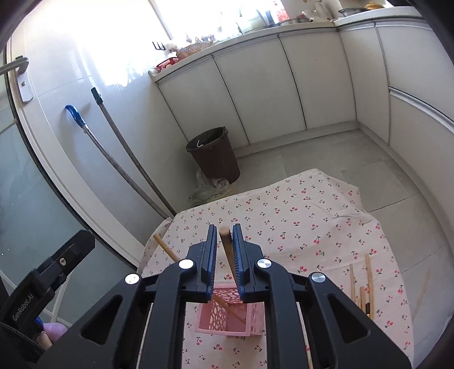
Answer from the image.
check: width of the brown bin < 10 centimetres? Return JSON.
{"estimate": false}
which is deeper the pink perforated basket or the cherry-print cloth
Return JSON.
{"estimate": "cherry-print cloth"}
